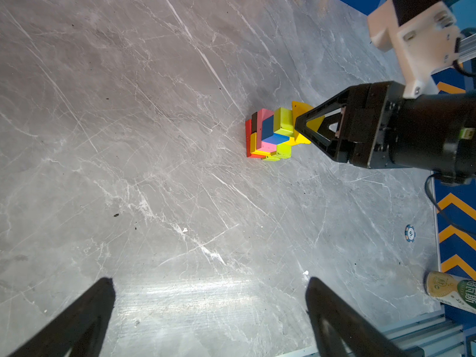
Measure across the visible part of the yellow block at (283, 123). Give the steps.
Physical size: about 3.4 cm
Opposite edges: (283, 134), (284, 108)
Size in the image = sqrt((284 - 283)^2 + (134 - 108)^2) = 26 px
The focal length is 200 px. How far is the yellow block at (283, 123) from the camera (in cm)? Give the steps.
Depth = focal length * physical size / size in the image = 200 * 3.4 / 26 = 26.2 cm
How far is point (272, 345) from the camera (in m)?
0.337
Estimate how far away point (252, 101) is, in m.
0.363
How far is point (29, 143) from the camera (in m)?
0.241
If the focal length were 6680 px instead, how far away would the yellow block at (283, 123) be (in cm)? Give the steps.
Depth = focal length * physical size / size in the image = 6680 * 3.4 / 26 = 873.5 cm
